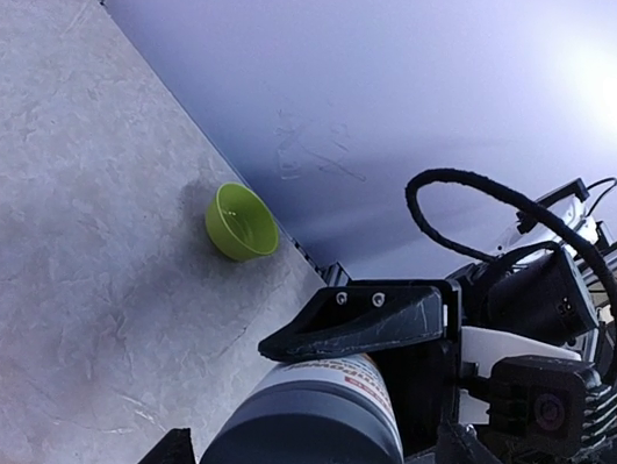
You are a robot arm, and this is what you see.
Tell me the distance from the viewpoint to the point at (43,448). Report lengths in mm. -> approx. 235 millimeters
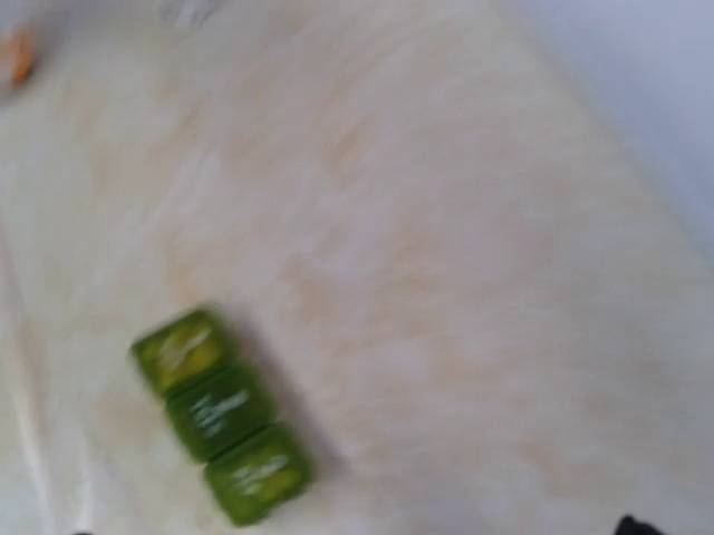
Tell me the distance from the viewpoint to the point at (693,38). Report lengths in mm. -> approx. 350 millimeters
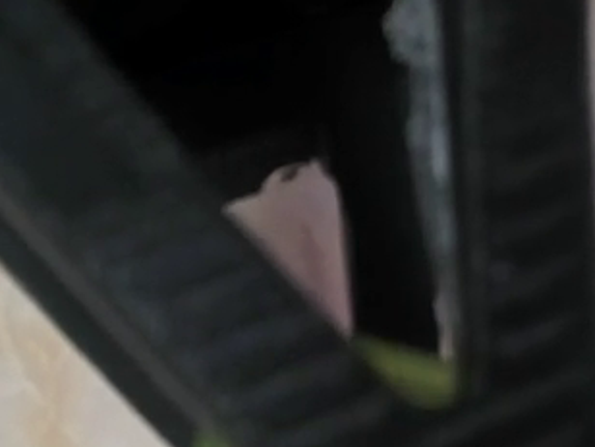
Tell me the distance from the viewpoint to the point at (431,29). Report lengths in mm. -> approx. 72 millimeters
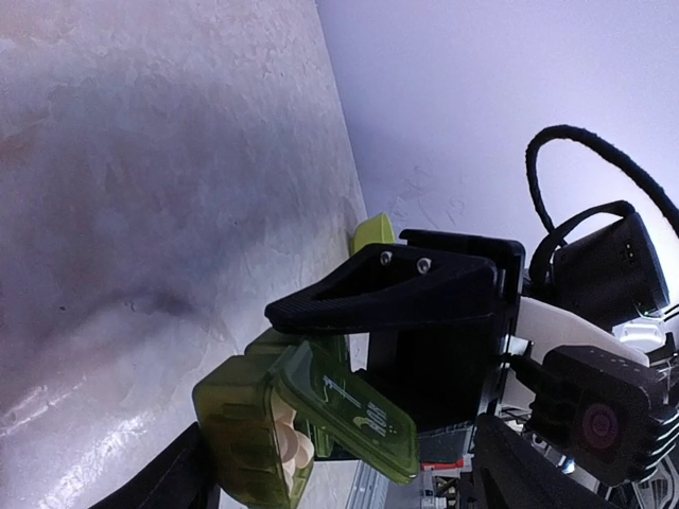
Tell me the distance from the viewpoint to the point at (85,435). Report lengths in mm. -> approx. 107 millimeters
